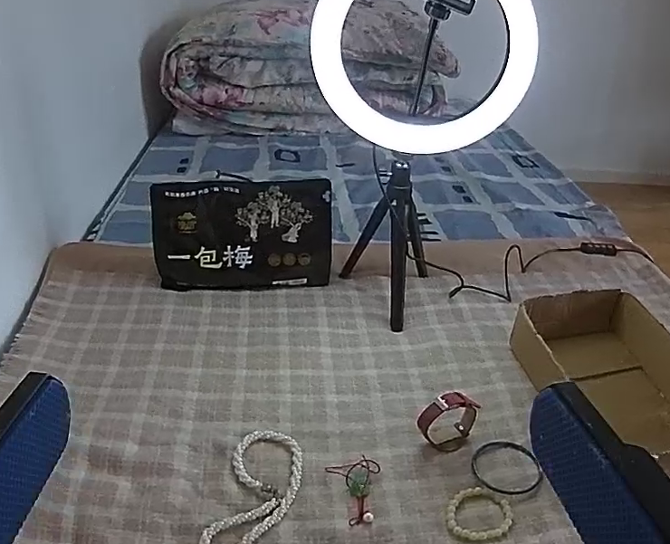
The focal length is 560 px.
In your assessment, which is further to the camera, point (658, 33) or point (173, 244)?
point (658, 33)

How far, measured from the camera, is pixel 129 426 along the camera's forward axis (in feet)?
1.699

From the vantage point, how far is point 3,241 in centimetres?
60.9

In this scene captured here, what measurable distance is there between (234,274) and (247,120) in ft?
2.373

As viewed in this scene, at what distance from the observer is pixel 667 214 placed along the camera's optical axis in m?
1.868

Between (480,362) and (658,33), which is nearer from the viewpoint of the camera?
(480,362)

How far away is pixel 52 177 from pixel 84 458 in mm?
475

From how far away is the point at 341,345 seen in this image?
26.03 inches

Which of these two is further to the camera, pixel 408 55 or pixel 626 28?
pixel 626 28

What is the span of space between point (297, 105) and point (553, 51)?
3.486 feet

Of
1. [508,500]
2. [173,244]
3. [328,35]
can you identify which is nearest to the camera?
[508,500]

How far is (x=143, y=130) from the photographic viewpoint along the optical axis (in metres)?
1.318

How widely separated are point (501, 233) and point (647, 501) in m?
0.933

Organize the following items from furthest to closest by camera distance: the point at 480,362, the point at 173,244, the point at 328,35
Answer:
1. the point at 173,244
2. the point at 480,362
3. the point at 328,35

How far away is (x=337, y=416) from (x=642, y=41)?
1984mm

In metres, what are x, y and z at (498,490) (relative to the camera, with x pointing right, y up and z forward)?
(0.152, -0.203, 0.475)

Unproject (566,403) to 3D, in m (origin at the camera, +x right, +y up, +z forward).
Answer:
(0.045, -0.026, 0.101)

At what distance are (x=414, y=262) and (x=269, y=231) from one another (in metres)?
0.235

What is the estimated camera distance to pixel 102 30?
92.1 cm

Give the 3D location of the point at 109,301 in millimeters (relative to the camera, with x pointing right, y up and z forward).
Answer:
(-298, -43, 700)

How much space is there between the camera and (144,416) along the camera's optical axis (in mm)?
534

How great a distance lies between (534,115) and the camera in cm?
192.6

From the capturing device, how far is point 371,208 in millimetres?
1041
